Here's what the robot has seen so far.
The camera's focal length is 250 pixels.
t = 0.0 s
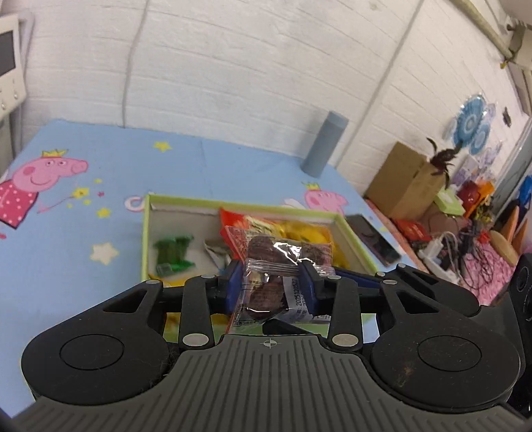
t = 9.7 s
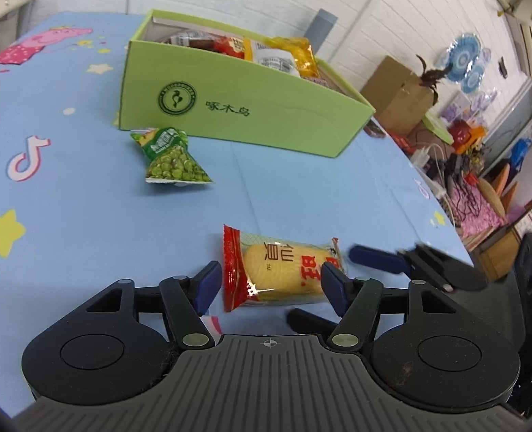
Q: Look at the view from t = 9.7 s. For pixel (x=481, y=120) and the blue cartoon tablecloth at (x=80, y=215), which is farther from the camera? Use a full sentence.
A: Between pixel (x=481, y=120) and the blue cartoon tablecloth at (x=80, y=215), the greater distance from the camera belongs to pixel (x=481, y=120).
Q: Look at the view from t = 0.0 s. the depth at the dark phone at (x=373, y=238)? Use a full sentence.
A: The distance between the lens and the dark phone at (x=373, y=238) is 540 mm.
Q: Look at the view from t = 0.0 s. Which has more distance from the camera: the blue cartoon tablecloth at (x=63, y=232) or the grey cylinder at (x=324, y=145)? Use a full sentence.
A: Measured from the camera, the farther of the grey cylinder at (x=324, y=145) and the blue cartoon tablecloth at (x=63, y=232) is the grey cylinder.
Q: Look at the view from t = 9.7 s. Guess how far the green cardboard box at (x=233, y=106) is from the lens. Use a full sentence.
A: The distance from the camera to the green cardboard box at (x=233, y=106) is 226 mm.
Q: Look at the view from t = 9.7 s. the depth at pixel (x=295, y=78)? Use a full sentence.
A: Pixel (x=295, y=78) appears at a camera distance of 215 mm.
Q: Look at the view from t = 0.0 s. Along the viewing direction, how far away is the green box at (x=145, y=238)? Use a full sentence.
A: The green box at (x=145, y=238) lies at roughly 218 mm from the camera.
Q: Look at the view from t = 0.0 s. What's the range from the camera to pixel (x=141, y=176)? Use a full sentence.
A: The depth of pixel (x=141, y=176) is 421 mm.
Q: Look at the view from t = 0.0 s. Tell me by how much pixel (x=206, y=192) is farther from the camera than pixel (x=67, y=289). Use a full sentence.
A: The range offset of pixel (x=206, y=192) beyond pixel (x=67, y=289) is 242 mm.
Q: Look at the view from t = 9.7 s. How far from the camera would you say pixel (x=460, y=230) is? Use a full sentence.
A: Pixel (x=460, y=230) has a depth from the camera of 716 mm.
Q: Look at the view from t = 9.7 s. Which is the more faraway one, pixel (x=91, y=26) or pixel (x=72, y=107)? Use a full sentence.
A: Between pixel (x=91, y=26) and pixel (x=72, y=107), the more distant from the lens is pixel (x=91, y=26).
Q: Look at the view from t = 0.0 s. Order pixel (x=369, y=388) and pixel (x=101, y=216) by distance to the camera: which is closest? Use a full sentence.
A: Weighing pixel (x=369, y=388) against pixel (x=101, y=216) for camera distance, the nearer is pixel (x=369, y=388).
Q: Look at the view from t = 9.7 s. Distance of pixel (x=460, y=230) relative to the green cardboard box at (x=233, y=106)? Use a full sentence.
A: The vector from the green cardboard box at (x=233, y=106) to pixel (x=460, y=230) has a length of 893 mm.
